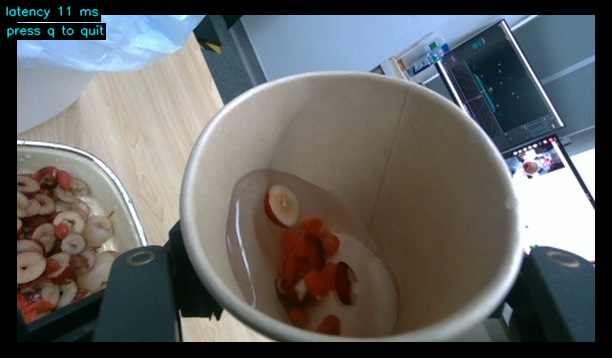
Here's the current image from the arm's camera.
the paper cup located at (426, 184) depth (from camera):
4.2 inches.
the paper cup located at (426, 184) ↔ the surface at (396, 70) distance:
54.4 inches.
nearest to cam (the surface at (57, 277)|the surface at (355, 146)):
The surface at (355, 146).
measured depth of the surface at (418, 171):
4.3 inches.
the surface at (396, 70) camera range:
52.8 inches.
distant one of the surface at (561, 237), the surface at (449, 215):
The surface at (561, 237).
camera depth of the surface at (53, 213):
7.1 inches.
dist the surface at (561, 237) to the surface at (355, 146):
71.3 inches.
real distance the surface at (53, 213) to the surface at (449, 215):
8.7 inches.
